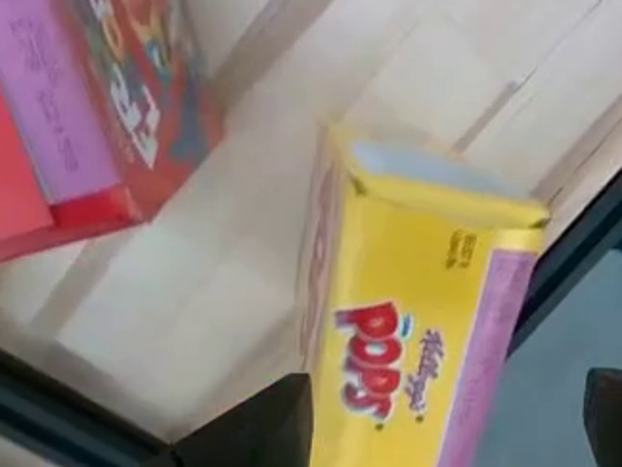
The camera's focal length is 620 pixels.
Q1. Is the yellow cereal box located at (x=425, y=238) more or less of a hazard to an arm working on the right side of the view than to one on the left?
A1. More

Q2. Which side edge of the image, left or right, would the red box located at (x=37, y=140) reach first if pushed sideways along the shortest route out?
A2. Left

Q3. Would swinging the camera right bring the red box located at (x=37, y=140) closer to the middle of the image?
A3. No

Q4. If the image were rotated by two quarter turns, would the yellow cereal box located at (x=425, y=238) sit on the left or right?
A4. Left

